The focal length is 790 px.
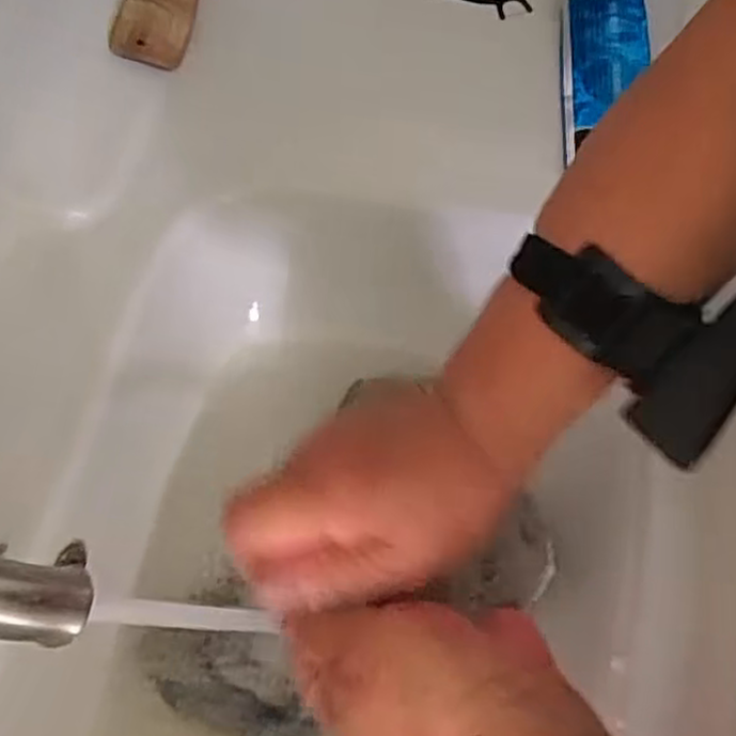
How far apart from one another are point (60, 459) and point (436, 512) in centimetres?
25.1

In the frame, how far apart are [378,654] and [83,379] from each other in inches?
9.98

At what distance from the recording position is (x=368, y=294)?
20.78 inches

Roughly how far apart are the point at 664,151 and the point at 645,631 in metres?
0.252

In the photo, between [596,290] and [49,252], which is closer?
[596,290]

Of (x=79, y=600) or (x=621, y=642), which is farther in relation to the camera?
(x=621, y=642)

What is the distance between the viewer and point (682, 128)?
0.268 m

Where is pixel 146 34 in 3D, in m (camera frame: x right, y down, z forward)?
(-0.138, -0.211, 0.485)

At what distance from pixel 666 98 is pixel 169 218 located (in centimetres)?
29.9

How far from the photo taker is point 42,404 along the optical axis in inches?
18.38

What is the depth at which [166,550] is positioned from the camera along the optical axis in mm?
508

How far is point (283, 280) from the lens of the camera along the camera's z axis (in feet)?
1.686

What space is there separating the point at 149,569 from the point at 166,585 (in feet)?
0.045

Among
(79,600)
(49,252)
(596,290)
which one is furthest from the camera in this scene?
(49,252)

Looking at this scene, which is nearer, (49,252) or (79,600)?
(79,600)

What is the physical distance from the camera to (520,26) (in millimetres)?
493

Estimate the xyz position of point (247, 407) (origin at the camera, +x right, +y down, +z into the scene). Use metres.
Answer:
(-0.076, 0.022, 0.539)

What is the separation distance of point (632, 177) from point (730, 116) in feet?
0.133

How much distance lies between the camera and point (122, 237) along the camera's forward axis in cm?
46.9

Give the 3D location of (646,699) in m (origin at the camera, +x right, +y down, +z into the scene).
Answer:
(0.134, 0.153, 0.391)

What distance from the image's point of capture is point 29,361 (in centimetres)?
46.5

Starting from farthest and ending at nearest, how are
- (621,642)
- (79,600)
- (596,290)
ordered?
(621,642), (79,600), (596,290)

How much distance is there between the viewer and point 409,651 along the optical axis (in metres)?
0.305
